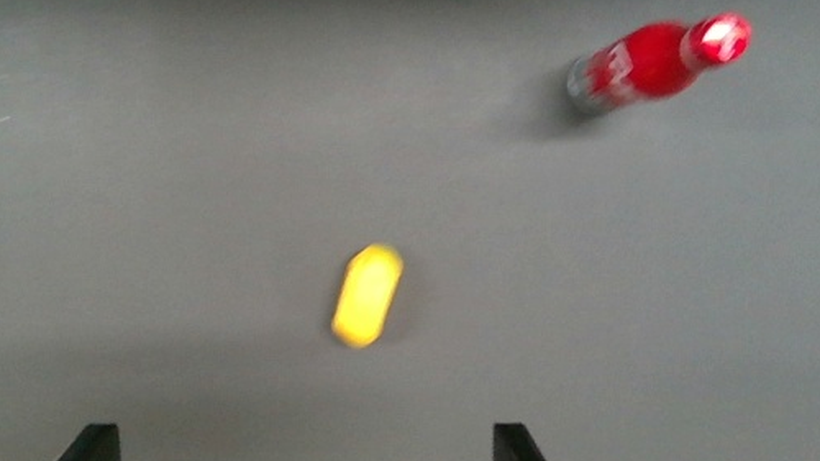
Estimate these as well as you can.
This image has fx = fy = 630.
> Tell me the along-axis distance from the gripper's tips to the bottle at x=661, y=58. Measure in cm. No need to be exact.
26 cm
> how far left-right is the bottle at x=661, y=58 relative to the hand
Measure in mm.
Right: 211 mm
